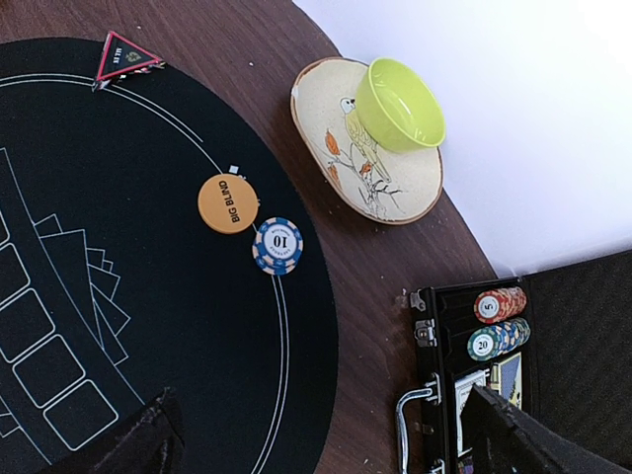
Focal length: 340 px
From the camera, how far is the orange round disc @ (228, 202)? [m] 0.252
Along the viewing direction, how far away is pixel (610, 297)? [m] 0.303
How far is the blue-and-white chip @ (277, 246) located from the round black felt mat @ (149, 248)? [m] 0.099
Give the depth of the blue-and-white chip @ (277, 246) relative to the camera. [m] 0.263
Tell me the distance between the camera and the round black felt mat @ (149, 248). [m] 0.214
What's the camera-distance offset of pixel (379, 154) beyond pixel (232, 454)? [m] 0.149
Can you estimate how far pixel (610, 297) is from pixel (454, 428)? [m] 0.257
